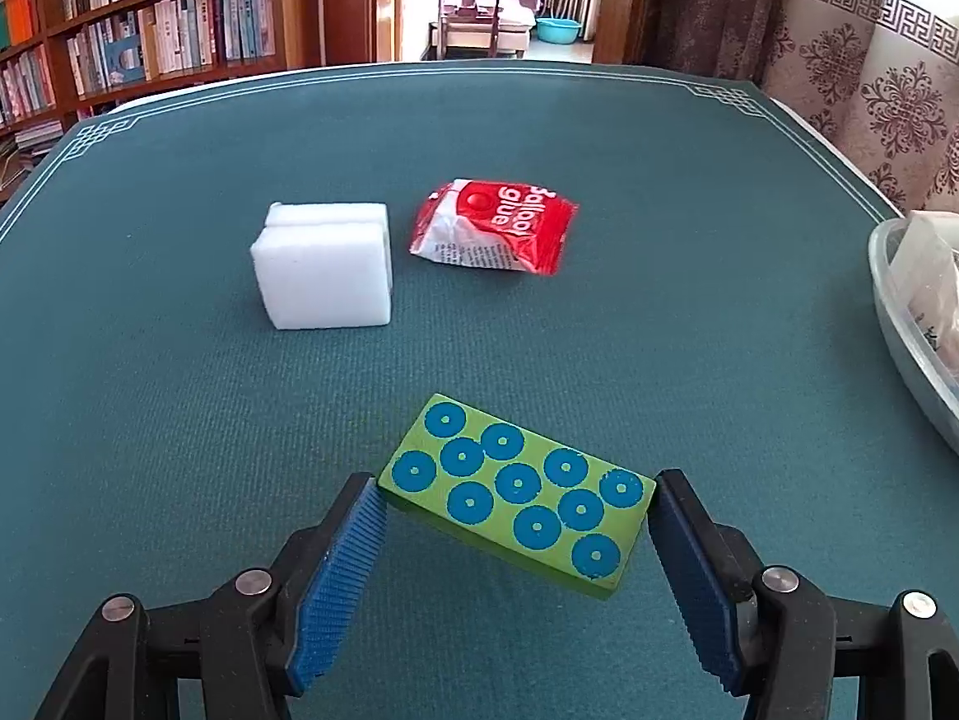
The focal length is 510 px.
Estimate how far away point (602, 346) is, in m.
0.210
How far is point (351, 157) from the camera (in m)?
0.298
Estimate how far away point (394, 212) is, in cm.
26.1
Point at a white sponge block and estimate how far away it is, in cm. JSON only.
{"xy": [318, 275], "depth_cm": 18.6}
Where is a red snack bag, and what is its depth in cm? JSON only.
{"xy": [468, 222], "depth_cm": 21.4}
